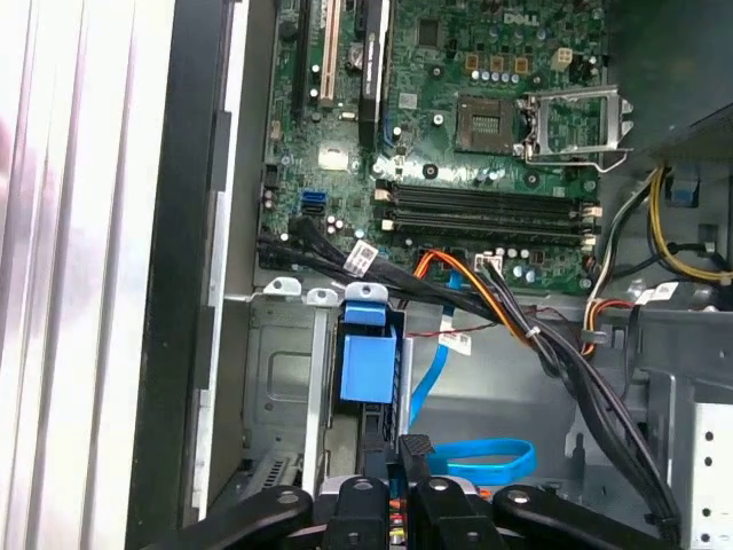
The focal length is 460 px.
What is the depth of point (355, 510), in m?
0.102
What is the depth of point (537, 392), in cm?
34.3
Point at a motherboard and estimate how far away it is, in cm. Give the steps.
Location: (418, 111)
Edges: (268, 129), (609, 149)
Apparent size = √((609 − 268)² + (149 − 129)²) = 342 px
Actual size ≈ 23.9 cm
Depth = focal length × actual size / apparent size = 460 × 23.9 / 342 = 32.1 cm
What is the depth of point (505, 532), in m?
0.108
